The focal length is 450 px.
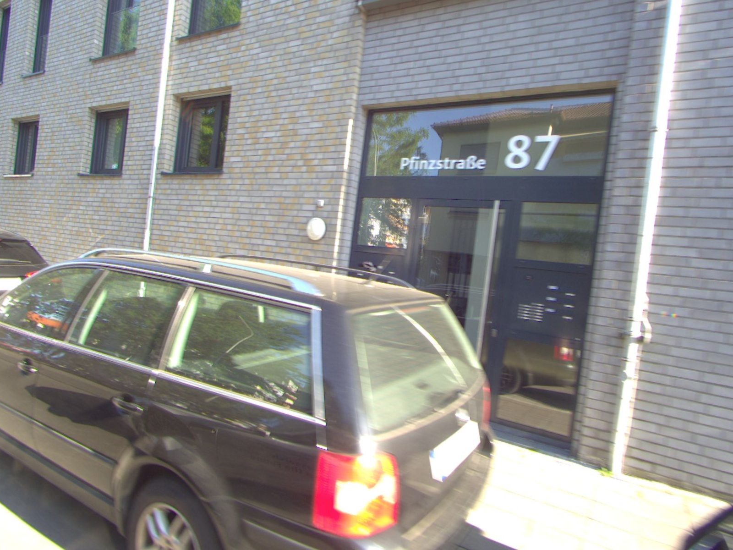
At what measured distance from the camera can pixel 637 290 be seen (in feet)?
12.4

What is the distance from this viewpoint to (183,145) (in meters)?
7.64

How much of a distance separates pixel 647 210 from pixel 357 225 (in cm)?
316

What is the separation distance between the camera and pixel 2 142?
10744 mm

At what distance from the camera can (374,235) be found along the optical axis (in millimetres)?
6596

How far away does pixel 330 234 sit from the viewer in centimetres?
566

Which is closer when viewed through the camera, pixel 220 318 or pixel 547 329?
pixel 220 318

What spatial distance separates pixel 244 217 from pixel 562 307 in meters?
4.34

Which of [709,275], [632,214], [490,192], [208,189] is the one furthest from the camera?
[208,189]

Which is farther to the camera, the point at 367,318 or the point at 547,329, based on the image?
the point at 547,329

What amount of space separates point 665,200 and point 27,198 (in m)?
11.7

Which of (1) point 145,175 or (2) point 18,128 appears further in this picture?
(2) point 18,128

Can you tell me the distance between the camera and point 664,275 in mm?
3807

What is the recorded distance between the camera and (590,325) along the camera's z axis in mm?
4164

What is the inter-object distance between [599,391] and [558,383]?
6.77ft

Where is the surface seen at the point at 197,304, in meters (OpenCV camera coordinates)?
(-0.80, 0.13, 2.15)

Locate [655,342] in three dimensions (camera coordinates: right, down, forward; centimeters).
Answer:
(245, 55, 380)

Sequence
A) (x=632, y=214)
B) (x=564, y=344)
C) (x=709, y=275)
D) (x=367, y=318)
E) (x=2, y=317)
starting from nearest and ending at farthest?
(x=367, y=318) → (x=2, y=317) → (x=709, y=275) → (x=632, y=214) → (x=564, y=344)

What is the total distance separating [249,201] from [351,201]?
65.7 inches

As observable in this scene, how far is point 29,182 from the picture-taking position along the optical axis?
9.89m

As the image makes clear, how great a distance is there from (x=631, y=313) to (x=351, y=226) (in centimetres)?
319

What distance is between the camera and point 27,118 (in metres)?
10.4

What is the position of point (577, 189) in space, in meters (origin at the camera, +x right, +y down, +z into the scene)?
(2.07, -0.80, 4.43)
